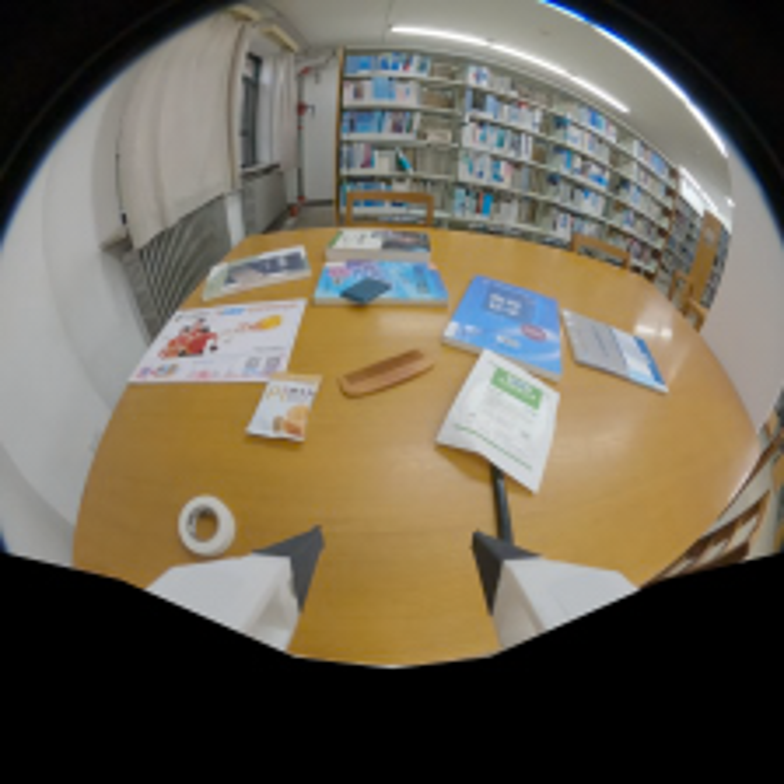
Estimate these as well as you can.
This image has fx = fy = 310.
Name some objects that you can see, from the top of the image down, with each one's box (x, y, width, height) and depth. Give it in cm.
1. blue book: [315, 259, 133, 45]; 60.4 cm
2. blue book: [441, 276, 123, 106]; 52.6 cm
3. dark blue square object: [343, 280, 45, 24]; 54.8 cm
4. gray book: [560, 312, 108, 80]; 50.9 cm
5. brown wooden comb: [340, 350, 94, 46]; 43.2 cm
6. small snack packet: [248, 374, 74, 67]; 36.5 cm
7. black pen: [490, 462, 24, 80]; 28.6 cm
8. white tape roll: [178, 497, 56, 59]; 24.4 cm

